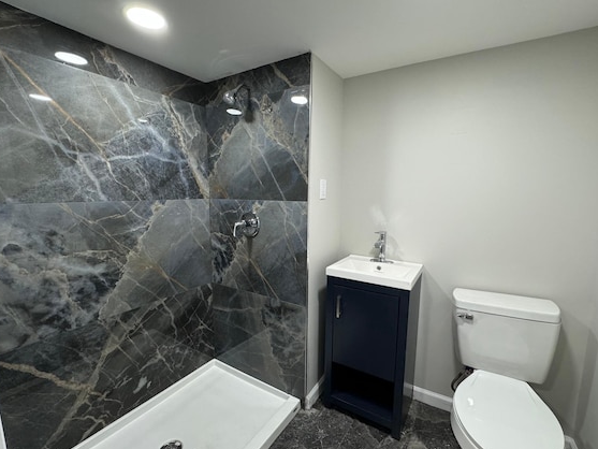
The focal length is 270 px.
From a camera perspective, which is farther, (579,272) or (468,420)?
(579,272)

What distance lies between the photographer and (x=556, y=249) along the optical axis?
1401mm

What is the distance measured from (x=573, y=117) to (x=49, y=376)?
2951 mm

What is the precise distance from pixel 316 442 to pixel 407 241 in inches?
53.1

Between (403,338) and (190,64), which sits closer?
(403,338)

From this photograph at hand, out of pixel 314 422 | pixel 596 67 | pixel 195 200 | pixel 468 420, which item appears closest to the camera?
pixel 468 420

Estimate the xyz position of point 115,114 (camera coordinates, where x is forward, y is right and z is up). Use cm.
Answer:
(164, -104, 62)

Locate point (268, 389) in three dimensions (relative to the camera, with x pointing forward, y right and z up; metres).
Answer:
(1.98, -0.21, -1.20)

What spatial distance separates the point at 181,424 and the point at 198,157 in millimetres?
1804

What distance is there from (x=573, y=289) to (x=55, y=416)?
9.13 feet

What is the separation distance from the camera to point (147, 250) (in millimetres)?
1816

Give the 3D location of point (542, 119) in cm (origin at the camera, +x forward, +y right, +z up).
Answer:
(140, 129, 55)

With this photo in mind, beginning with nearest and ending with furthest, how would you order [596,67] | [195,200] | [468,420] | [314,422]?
1. [468,420]
2. [596,67]
3. [314,422]
4. [195,200]

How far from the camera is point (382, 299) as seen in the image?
1.52 metres

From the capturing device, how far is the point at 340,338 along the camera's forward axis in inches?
66.6

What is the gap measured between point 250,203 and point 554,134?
1.79 metres

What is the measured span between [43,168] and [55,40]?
0.62 m

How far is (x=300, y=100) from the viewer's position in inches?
65.6

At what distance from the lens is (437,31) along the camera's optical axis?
4.51ft

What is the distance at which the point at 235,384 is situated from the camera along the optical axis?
2.10 metres

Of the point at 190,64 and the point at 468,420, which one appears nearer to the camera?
the point at 468,420

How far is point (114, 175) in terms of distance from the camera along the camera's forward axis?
1.64m

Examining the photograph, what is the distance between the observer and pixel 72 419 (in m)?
1.51
